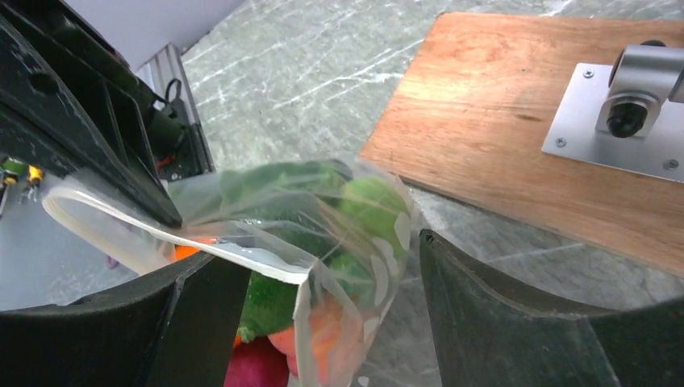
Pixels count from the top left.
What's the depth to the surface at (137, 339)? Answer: Maybe 6.9 centimeters.
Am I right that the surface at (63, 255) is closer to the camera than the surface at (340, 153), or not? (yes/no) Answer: No
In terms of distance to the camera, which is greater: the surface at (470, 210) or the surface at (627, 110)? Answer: The surface at (470, 210).
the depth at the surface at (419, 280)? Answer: About 31.8 centimeters.
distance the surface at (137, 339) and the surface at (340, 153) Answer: Around 35.9 centimeters, point to point.
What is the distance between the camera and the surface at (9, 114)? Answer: Looks like 13.0 centimeters.
